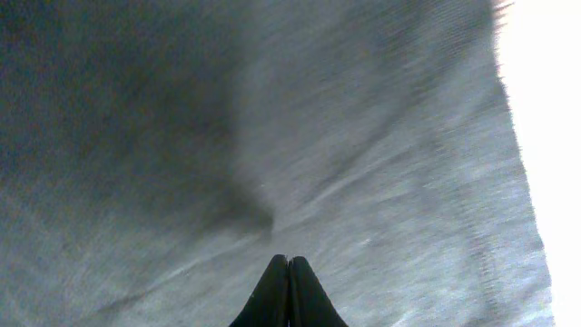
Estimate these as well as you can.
Please tell me the depth of the spot at pixel (494,46) as seen from the camera.
A) 7.7 cm
B) 16.1 cm
C) 33.8 cm
Answer: A
Tell me the distance from the camera to the spot at pixel (342,217).
A) 11.0 cm
B) 5.5 cm
Answer: A
Find the depth of the spot at pixel (558,191).
A) 19.6 cm
B) 9.8 cm
C) 4.9 cm
Answer: B
distance camera the spot at pixel (24,302)
A) 7.3 cm
B) 1.6 cm
C) 3.5 cm
D) 15.2 cm
Answer: D
Estimate how far from the lens the spot at pixel (540,306) is.
A) 27.5 cm
B) 12.9 cm
C) 6.0 cm
Answer: B
